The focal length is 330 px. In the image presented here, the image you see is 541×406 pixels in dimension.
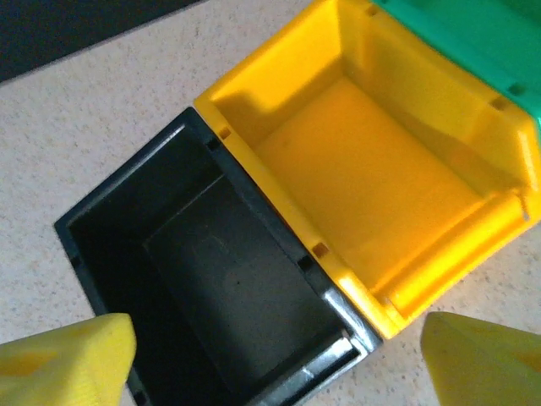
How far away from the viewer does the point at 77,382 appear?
0.067 m

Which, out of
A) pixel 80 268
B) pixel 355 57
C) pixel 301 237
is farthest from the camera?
pixel 355 57

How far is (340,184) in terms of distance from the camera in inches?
9.81

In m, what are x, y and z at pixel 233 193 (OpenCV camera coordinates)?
(-0.031, -0.011, 0.269)

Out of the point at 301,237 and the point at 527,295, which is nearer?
the point at 301,237

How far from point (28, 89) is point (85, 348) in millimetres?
416

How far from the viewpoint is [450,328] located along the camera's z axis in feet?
0.256

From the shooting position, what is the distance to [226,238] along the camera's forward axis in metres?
0.262

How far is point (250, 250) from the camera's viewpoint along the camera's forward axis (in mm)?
255

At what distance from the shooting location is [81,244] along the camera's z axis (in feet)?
0.688

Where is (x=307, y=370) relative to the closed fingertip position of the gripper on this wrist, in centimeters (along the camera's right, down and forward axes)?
(1.9, 5.8, 9.4)

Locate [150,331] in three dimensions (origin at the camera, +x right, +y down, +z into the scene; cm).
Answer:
(-7.7, 7.9, 20.9)

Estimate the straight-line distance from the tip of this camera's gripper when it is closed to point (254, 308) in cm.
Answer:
15.7

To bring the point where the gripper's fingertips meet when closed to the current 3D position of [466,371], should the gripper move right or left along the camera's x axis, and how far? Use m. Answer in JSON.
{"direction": "right", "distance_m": 0.041}

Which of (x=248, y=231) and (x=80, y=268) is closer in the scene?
(x=80, y=268)

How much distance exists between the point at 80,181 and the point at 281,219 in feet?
0.789

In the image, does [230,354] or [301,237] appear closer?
[301,237]

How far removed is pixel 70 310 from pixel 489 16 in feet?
1.372

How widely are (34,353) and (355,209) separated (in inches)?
8.16

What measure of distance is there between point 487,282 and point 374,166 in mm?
106

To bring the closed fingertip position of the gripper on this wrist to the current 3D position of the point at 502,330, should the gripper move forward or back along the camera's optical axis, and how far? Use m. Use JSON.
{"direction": "back", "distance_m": 0.017}

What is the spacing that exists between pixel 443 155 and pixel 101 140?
30.3 cm

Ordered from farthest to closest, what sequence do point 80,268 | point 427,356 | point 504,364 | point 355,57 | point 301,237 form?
1. point 355,57
2. point 80,268
3. point 301,237
4. point 427,356
5. point 504,364

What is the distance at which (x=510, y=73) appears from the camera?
0.160 meters

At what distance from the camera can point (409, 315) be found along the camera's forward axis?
7.23 inches

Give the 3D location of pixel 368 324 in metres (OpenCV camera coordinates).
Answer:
(0.052, 0.063, 0.176)

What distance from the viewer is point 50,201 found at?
1.056 ft
